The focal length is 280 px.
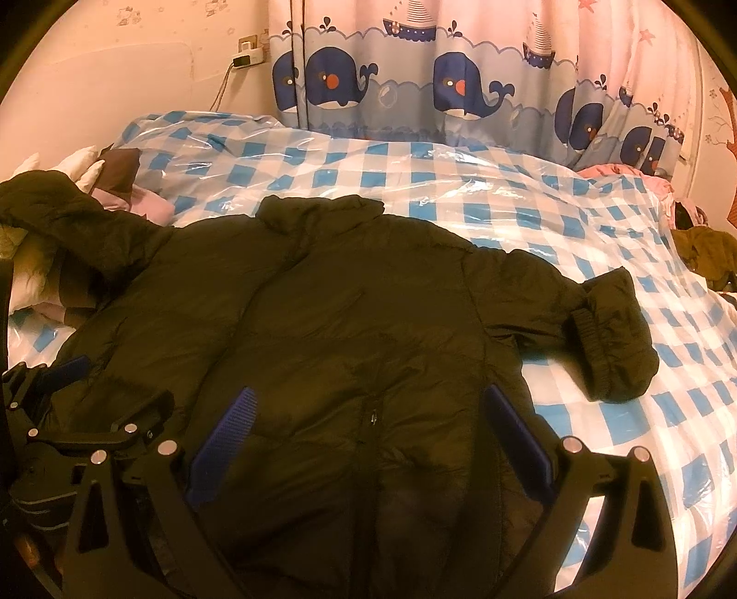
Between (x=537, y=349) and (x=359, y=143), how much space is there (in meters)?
0.664

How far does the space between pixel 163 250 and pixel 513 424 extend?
0.488 metres

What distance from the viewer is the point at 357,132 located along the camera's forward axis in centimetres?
82.1

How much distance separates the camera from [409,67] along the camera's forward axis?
64.1 cm

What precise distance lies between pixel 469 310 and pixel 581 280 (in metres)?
0.304

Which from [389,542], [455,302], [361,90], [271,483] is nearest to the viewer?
[389,542]

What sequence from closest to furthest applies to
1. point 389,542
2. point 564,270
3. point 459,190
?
1. point 389,542
2. point 564,270
3. point 459,190

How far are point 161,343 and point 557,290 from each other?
0.452 meters

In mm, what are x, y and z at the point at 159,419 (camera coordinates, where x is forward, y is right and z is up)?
(119, -118, -63)

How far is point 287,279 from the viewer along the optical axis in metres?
0.343

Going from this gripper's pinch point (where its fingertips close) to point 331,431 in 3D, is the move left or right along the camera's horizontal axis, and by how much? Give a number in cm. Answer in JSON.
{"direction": "left", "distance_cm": 2.8}

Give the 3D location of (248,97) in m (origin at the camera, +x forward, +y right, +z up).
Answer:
(0.824, -0.477, 0.839)

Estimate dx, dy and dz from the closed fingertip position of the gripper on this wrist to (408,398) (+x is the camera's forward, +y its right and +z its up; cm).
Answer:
(8.6, 3.1, -3.5)

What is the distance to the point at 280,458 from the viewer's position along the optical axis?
176 mm

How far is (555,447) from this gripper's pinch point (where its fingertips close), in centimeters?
8.6

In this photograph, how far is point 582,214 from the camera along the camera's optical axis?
552 millimetres

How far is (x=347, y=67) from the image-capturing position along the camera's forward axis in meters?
0.668

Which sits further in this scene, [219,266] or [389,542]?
[219,266]

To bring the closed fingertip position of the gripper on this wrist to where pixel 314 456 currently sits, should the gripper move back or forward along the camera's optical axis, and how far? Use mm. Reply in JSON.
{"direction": "forward", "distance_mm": 50}

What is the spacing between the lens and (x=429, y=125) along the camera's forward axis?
0.756m

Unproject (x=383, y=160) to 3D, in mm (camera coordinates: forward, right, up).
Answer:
(618, 37, 355)

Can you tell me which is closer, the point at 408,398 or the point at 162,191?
the point at 408,398

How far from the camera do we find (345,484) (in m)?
0.164

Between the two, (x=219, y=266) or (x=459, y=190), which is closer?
(x=219, y=266)

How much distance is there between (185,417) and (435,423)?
205 millimetres

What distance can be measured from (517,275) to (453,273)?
0.086 meters

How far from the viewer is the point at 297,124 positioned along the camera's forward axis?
76.1 cm
